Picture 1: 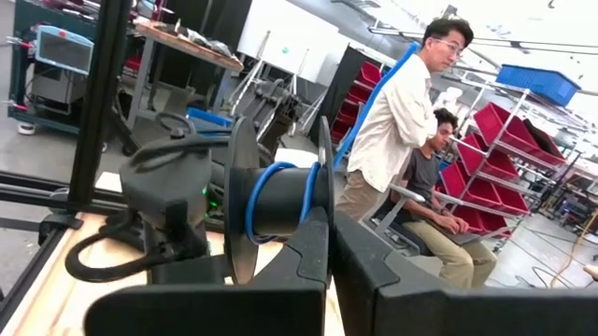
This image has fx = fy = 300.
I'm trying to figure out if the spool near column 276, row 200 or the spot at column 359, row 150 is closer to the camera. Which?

The spool near column 276, row 200

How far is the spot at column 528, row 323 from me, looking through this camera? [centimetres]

Approximately 4 cm

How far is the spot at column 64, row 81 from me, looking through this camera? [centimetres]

Approximately 211 cm

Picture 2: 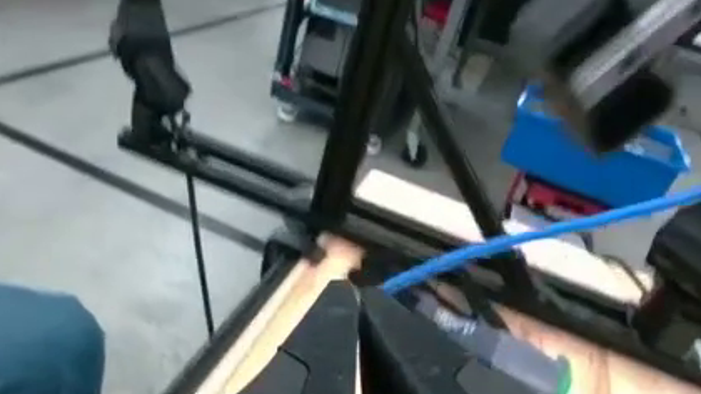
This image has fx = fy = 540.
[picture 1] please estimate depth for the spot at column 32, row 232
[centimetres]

Approximately 144 cm

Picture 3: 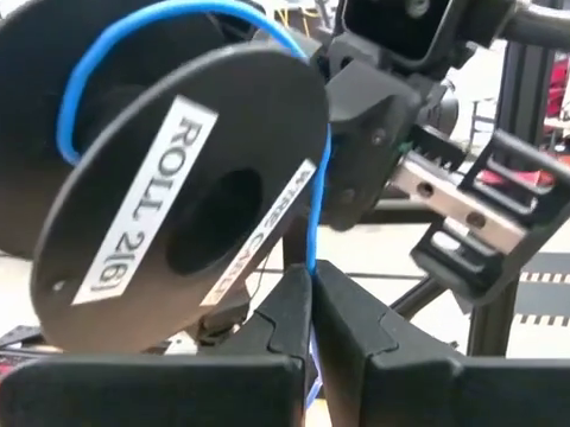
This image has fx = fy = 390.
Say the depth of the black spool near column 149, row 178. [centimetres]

Approximately 6 cm

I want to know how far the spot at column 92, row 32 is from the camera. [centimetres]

Approximately 7 cm

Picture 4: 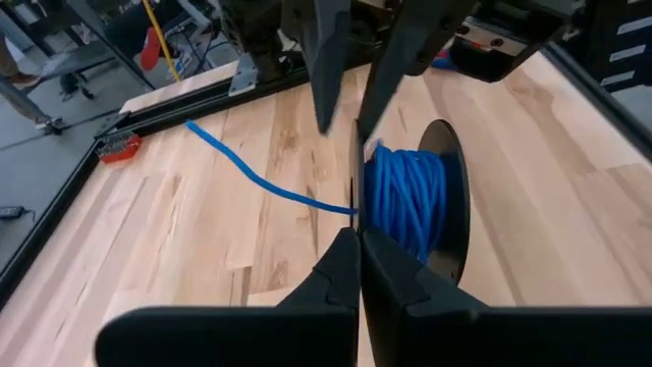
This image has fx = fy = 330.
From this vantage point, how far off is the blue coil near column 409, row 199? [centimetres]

Approximately 12 cm

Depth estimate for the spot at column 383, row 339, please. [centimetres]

Approximately 7 cm

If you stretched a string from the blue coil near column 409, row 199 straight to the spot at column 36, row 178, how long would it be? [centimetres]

Approximately 332 cm

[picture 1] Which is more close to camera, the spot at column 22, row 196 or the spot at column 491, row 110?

The spot at column 22, row 196

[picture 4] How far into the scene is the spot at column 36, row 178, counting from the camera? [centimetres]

Approximately 252 cm

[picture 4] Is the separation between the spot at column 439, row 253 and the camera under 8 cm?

No

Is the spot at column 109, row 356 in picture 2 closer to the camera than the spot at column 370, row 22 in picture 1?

Yes

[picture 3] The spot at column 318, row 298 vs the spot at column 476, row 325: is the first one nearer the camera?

Yes

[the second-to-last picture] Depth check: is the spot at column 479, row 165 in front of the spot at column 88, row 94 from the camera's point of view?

No

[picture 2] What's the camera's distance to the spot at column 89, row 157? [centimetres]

Approximately 198 cm

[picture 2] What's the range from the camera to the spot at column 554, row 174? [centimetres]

Approximately 193 cm

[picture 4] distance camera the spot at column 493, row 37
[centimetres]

Approximately 16 cm

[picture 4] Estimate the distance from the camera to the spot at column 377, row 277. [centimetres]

Approximately 8 cm

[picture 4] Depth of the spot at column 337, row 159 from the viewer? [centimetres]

Approximately 41 cm

